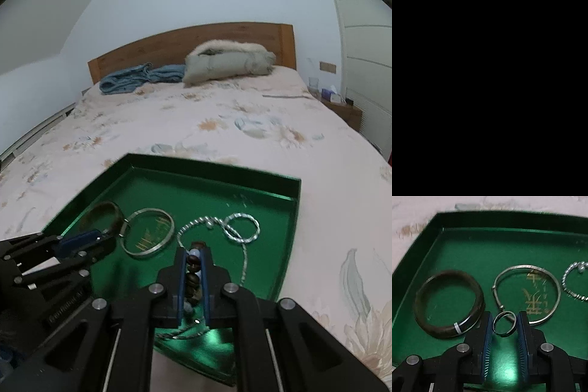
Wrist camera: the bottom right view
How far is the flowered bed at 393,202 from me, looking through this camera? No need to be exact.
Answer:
around 36 cm
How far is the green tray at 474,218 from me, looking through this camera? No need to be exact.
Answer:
around 23 cm
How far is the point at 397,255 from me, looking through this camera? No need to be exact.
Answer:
around 22 cm
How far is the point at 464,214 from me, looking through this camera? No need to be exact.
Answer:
around 22 cm
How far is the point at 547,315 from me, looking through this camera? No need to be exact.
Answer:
around 14 cm
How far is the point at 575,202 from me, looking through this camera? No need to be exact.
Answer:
around 28 cm
